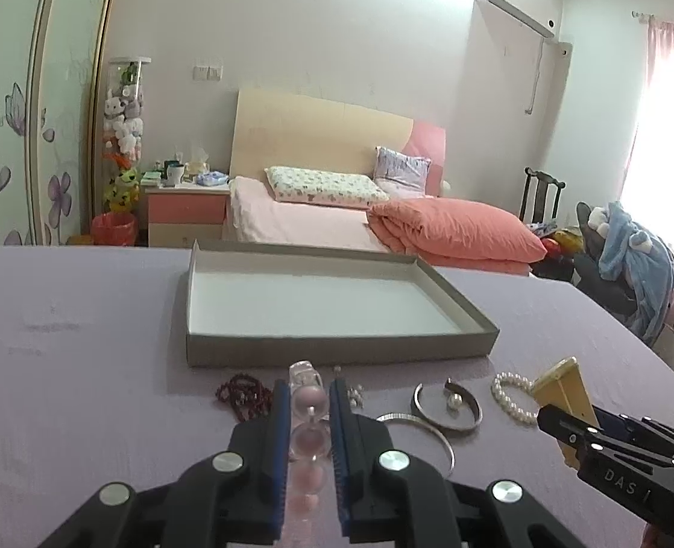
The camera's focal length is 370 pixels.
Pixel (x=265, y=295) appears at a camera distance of 0.421 m.
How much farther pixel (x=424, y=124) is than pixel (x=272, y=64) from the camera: 0.429 m.
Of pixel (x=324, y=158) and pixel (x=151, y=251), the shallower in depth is pixel (x=151, y=251).
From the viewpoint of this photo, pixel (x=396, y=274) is 0.543 m away.
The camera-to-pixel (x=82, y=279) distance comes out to 0.366 m.
